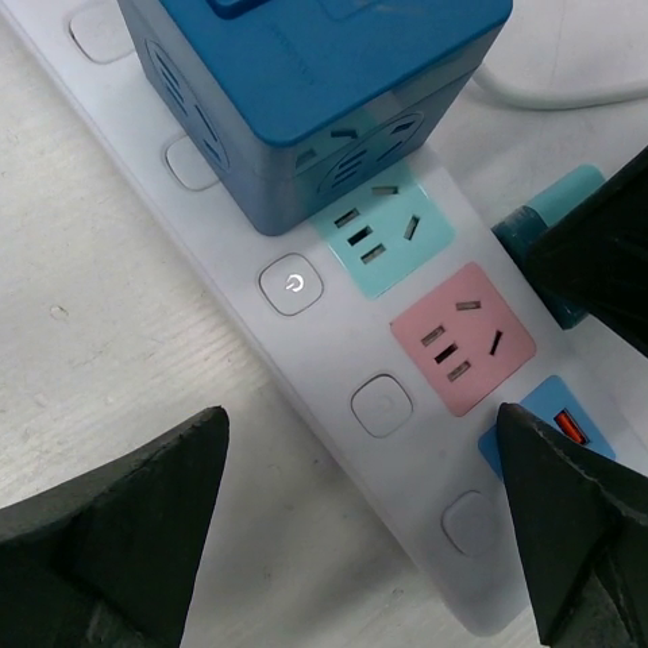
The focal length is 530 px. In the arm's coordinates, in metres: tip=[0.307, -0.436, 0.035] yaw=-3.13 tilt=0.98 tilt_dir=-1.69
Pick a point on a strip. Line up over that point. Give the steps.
Strip: at (336, 344)
Spot straight below the gripper: (363, 415)
Gap right in the picture ~ -0.009 m
Gap up in the picture ~ 0.019 m
Picture right, in the arm's axes = (cos(yaw), sin(yaw)) = (cos(-3.13), sin(-3.13)) = (-1.000, -0.012)
Picture up, in the arm's axes = (-sin(yaw), cos(yaw)) = (0.012, -1.000)
Move = gap right * picture right + gap up * picture up = -0.009 * (-1.000, -0.012) + 0.019 * (0.012, -1.000) = (0.009, -0.019) m
Goal = tip + move = (0.307, -0.436) + (0.009, -0.019) = (0.316, -0.455) m
Length of the move = sqrt(0.009**2 + (-0.019)**2) = 0.021 m
Already lined up (within 0.02 m)? 0.021 >= 0.02, so no
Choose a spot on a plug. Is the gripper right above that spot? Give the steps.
Plug: at (525, 227)
Spot straight below the gripper: (363, 415)
Gap right in the picture ~ 0.049 m
Gap up in the picture ~ 0.057 m
Picture right, in the arm's axes = (cos(yaw), sin(yaw)) = (cos(-3.13), sin(-3.13)) = (-1.000, -0.012)
Picture up, in the arm's axes = (-sin(yaw), cos(yaw)) = (0.012, -1.000)
Move = gap right * picture right + gap up * picture up = 0.049 * (-1.000, -0.012) + 0.057 * (0.012, -1.000) = (-0.048, -0.058) m
Goal = tip + move = (0.307, -0.436) + (-0.048, -0.058) = (0.259, -0.494) m
Length of the move = sqrt((-0.048)**2 + (-0.058)**2) = 0.075 m
Lined up (within 0.02 m)? 0.075 >= 0.02, so no
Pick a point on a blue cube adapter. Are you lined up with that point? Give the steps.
Blue cube adapter: at (316, 95)
Spot straight below the gripper: (363, 415)
Gap right in the picture ~ -0.019 m
Gap up in the picture ~ 0.056 m
Picture right, in the arm's axes = (cos(yaw), sin(yaw)) = (cos(-3.13), sin(-3.13)) = (-1.000, -0.012)
Picture up, in the arm's axes = (-sin(yaw), cos(yaw)) = (0.012, -1.000)
Move = gap right * picture right + gap up * picture up = -0.019 * (-1.000, -0.012) + 0.056 * (0.012, -1.000) = (0.020, -0.056) m
Goal = tip + move = (0.307, -0.436) + (0.020, -0.056) = (0.327, -0.492) m
Length of the move = sqrt(0.020**2 + (-0.056)**2) = 0.059 m
Lined up (within 0.02 m)? 0.059 >= 0.02, so no
